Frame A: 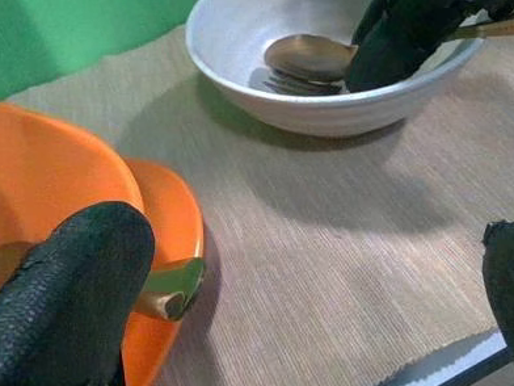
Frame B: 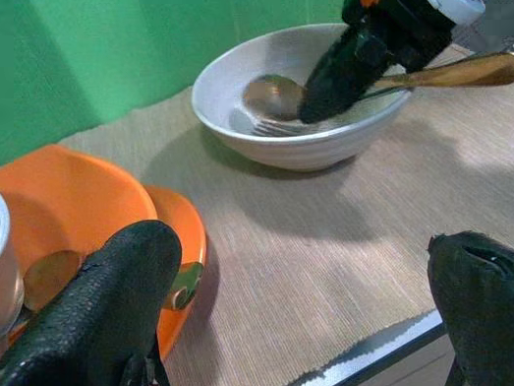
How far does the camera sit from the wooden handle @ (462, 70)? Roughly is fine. 198 millimetres
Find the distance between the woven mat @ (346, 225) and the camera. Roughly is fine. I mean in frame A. 244 millimetres
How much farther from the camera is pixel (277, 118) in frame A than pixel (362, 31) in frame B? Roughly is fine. 57 millimetres
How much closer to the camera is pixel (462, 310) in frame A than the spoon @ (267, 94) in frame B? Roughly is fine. 125 millimetres
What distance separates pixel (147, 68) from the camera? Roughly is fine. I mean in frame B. 386 millimetres
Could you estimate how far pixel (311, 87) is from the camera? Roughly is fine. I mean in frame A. 308 millimetres
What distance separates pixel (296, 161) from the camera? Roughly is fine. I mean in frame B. 253 millimetres
